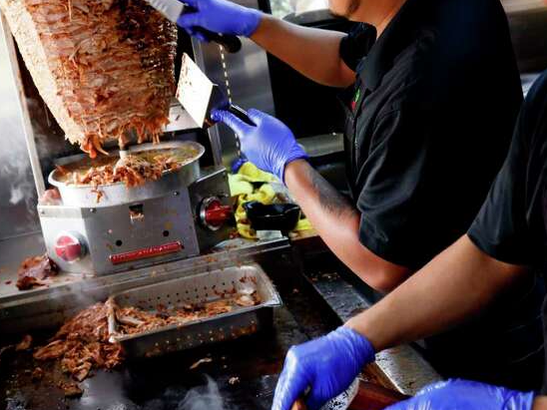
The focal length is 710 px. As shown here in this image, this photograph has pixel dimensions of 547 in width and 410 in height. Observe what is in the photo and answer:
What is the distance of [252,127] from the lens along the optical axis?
266 cm

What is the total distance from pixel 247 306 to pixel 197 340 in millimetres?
210

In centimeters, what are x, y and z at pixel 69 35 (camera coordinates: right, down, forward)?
(-68, -56, 228)

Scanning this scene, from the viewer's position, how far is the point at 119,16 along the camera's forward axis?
2336mm

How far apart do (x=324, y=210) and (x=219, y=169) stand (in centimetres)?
97

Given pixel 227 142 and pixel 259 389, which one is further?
pixel 227 142

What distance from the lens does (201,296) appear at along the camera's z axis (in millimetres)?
2685

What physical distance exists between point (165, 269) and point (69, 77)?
36.4 inches

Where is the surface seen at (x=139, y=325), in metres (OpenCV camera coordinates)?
(-0.46, 0.41, 2.41)

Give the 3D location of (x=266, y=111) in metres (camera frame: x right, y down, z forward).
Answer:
(-0.05, -0.54, 4.03)

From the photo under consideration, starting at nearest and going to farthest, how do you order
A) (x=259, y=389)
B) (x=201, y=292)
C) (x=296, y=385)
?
1. (x=296, y=385)
2. (x=259, y=389)
3. (x=201, y=292)

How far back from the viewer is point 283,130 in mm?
2599

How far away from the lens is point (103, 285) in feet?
9.32

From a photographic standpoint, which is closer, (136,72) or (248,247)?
(136,72)

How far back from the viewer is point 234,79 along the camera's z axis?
3937 millimetres

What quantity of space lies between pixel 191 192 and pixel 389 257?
43.9 inches

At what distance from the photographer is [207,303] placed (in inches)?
105

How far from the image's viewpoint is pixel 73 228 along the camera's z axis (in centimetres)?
285

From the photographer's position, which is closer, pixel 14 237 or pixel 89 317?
pixel 89 317

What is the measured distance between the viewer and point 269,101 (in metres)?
4.01

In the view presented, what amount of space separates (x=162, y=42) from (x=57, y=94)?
1.35ft

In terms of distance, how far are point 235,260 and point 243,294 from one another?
32 centimetres

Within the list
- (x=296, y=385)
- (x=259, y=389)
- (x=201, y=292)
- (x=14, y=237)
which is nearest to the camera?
(x=296, y=385)
